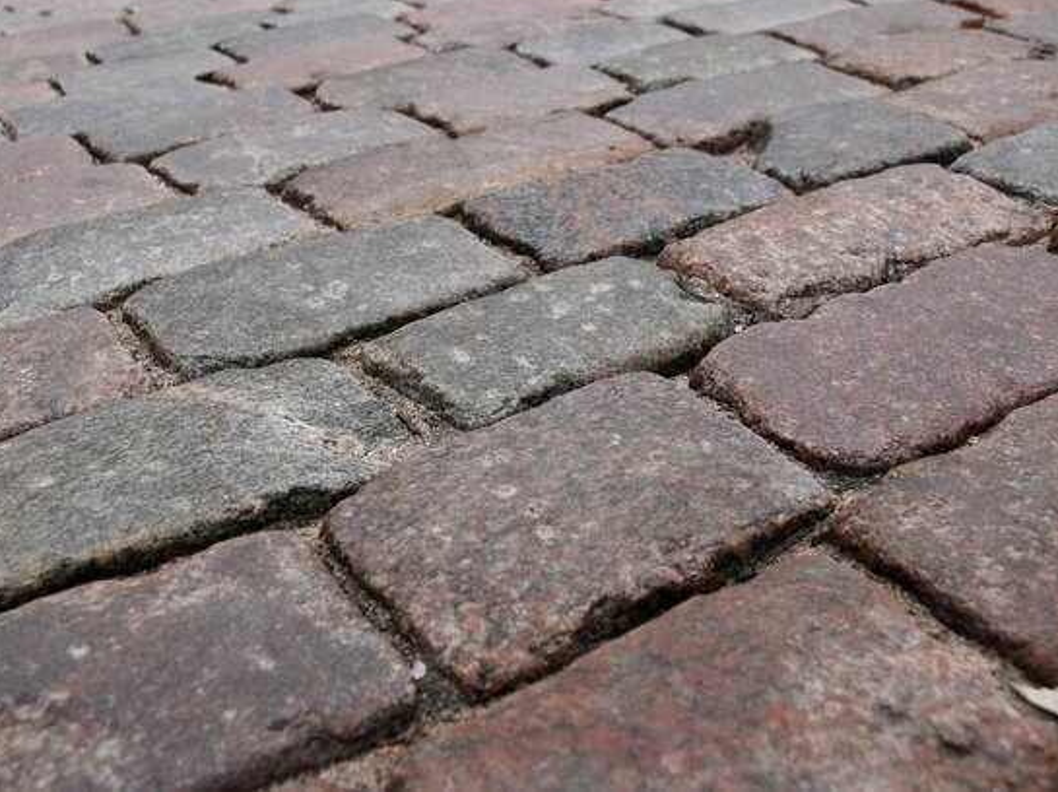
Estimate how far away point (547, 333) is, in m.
0.575
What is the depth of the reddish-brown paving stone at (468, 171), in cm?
76.6
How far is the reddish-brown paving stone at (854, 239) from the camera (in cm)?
65.2
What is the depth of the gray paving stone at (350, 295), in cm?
62.4
